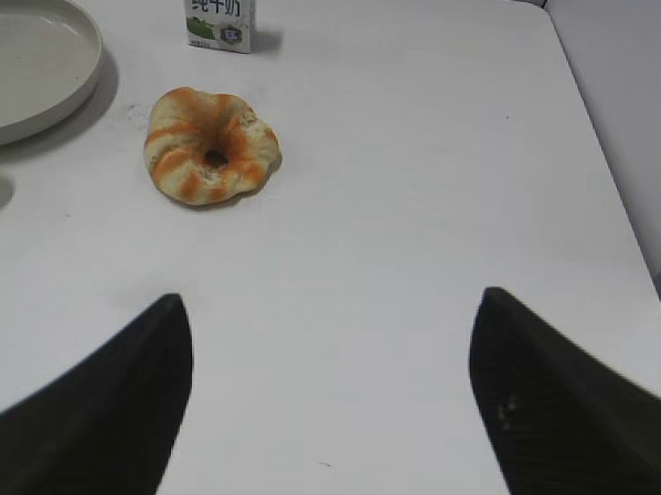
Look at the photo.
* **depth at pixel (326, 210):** 17 in
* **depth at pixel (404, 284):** 15 in
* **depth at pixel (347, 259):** 16 in
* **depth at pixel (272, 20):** 23 in
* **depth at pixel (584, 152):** 19 in
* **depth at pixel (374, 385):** 14 in
